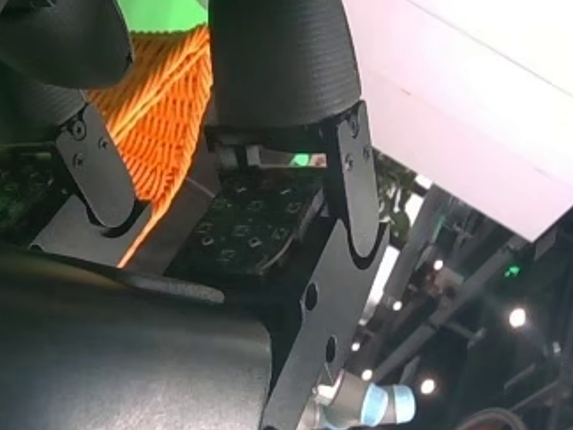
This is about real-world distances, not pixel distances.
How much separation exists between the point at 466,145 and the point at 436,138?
0.12 m

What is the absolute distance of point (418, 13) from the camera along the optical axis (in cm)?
244.8

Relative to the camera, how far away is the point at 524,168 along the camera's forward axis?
2.72m

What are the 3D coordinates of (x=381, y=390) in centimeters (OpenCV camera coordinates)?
(19.0, 35.0, 140.2)

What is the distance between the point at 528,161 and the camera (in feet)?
8.82

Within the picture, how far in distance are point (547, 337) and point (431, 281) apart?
99.7cm

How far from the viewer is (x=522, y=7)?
2.29 m

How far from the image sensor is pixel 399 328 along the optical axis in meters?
5.68

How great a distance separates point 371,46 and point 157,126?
223.1 cm

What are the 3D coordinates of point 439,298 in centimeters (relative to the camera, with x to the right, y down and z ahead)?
(119.9, 65.0, 544.3)

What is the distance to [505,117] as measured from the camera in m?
2.59

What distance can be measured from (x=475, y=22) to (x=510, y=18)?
0.12 m

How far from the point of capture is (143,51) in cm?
37.6

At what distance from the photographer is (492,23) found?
7.766 ft

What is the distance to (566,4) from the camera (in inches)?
87.73

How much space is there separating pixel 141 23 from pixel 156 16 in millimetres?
24

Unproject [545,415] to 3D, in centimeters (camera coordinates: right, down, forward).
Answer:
(155.4, 119.7, 420.1)
